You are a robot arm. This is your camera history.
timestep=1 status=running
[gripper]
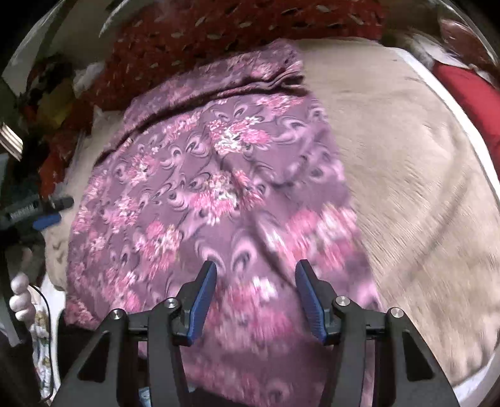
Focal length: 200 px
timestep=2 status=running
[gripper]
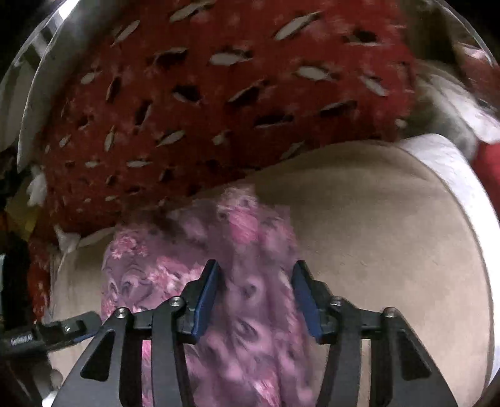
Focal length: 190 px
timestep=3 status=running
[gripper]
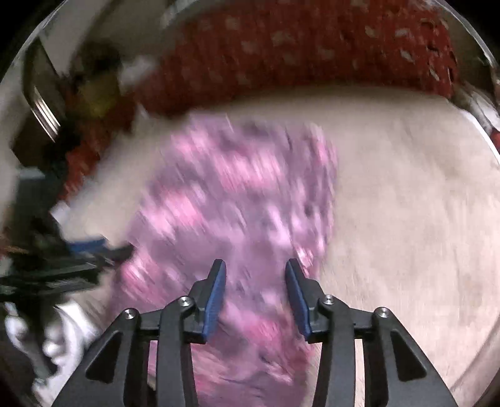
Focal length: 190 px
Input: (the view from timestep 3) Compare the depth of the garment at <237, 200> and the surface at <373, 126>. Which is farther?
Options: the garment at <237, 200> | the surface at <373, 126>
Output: the surface at <373, 126>
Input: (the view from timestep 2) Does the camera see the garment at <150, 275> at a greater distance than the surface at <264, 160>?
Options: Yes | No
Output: No
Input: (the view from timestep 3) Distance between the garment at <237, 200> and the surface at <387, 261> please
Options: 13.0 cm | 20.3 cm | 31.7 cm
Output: 13.0 cm
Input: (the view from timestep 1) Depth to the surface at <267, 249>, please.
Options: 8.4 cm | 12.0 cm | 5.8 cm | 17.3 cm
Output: 12.0 cm
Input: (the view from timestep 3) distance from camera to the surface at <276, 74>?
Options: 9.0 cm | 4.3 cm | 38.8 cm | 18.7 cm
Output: 38.8 cm
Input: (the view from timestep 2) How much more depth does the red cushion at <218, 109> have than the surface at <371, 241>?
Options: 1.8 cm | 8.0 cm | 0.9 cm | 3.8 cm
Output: 8.0 cm
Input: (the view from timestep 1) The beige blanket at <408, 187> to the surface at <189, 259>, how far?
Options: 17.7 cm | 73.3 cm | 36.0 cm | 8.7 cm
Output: 17.7 cm
